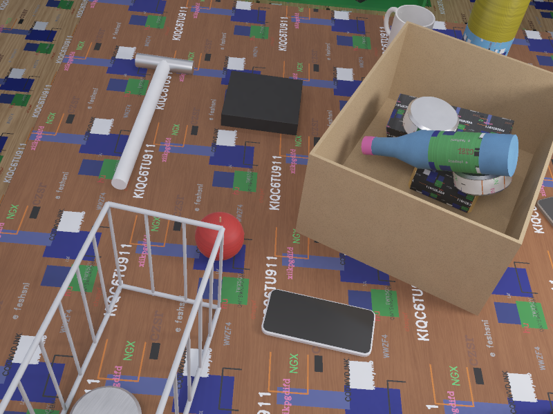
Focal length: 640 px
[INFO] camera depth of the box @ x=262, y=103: 116.8 cm
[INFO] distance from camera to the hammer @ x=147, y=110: 113.3 cm
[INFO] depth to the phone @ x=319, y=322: 89.8 cm
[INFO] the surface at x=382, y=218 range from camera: 90.0 cm
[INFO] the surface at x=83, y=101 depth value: 117.0 cm
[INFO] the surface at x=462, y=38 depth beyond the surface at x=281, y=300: 27.4 cm
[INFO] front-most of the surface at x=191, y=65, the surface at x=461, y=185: the surface at x=461, y=185
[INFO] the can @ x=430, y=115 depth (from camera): 102.6 cm
